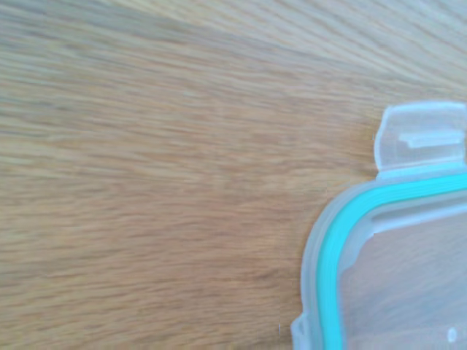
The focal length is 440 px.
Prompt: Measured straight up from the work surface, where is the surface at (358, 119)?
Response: 0 millimetres

